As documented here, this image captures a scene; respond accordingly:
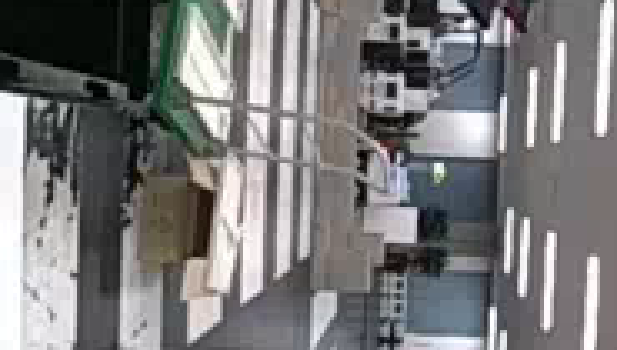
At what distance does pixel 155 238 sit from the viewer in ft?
9.461

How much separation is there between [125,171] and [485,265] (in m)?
10.141

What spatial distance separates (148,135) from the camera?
2.928 meters

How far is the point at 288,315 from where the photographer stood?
19.713ft

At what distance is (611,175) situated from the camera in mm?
6167

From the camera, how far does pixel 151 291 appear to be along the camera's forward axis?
3.052 m

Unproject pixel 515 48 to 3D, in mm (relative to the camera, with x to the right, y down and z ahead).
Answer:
(3372, -2079, 11475)

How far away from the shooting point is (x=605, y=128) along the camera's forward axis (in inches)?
257.10

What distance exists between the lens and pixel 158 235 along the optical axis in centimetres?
288.4

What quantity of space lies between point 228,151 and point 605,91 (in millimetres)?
4710

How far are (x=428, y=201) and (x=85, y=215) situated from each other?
10.234 m

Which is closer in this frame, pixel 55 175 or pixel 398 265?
pixel 55 175

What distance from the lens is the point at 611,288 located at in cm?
594.6

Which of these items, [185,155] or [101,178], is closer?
[101,178]

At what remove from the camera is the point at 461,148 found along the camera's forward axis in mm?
12089

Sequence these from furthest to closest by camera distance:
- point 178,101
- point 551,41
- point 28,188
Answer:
point 551,41, point 178,101, point 28,188

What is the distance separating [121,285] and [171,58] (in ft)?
2.762

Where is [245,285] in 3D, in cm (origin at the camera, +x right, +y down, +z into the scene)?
(-37.4, 69.0, 464.9)

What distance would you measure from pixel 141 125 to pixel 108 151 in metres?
0.312

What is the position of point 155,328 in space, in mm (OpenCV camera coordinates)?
(-607, 628, 3092)

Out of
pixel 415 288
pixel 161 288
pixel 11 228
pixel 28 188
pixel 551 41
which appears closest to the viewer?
pixel 11 228

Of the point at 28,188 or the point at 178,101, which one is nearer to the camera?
the point at 28,188

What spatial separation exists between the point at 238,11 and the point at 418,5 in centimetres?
717.1
